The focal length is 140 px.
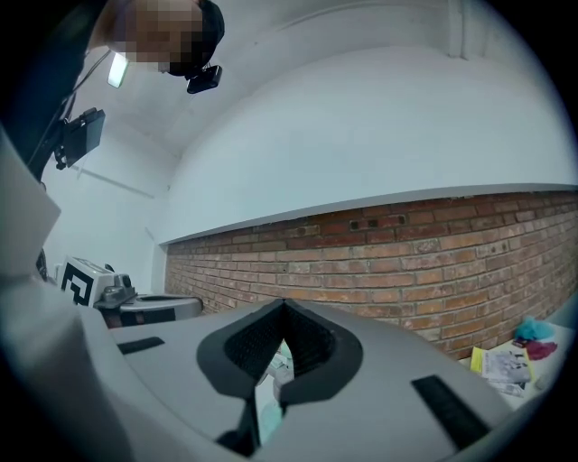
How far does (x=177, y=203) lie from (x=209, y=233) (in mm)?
913

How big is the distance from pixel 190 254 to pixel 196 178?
30.19 inches

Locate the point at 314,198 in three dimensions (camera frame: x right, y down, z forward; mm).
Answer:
(110, -131, 495)

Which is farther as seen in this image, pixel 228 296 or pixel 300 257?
pixel 228 296

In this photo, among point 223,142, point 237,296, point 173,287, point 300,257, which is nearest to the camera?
point 300,257

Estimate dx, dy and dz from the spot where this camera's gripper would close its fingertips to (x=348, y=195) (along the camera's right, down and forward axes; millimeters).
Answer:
(223, -186, 329)

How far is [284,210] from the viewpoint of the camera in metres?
0.55

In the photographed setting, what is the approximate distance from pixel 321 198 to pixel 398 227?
33.1cm

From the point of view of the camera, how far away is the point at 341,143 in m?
0.48

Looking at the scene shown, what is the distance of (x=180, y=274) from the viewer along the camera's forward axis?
4.046 feet

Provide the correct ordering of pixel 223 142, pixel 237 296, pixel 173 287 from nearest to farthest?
pixel 237 296
pixel 223 142
pixel 173 287

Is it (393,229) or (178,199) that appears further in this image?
(178,199)

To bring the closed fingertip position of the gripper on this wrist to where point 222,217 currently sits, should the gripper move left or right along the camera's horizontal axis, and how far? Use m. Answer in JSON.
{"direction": "left", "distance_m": 0.364}

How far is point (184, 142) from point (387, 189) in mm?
2845

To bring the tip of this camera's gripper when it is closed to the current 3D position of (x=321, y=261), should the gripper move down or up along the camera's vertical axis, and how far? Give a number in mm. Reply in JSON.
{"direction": "down", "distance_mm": 66}

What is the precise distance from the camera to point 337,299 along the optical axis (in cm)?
50.3

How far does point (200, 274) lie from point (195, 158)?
141.0cm

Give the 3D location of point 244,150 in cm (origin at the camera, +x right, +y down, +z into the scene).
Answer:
(-28.1, -57.5, 82.8)

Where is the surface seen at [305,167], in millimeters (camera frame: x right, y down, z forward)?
(87, -286, 547)

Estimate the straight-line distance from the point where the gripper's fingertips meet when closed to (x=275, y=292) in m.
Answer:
0.59

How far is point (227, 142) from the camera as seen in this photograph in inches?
40.14

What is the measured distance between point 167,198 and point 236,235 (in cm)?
184.8

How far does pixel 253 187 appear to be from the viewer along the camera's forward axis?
0.68m

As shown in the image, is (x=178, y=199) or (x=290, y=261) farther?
(x=178, y=199)

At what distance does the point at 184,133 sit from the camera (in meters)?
1.59

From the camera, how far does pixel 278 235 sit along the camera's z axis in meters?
0.71

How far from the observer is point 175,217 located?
49.51 inches
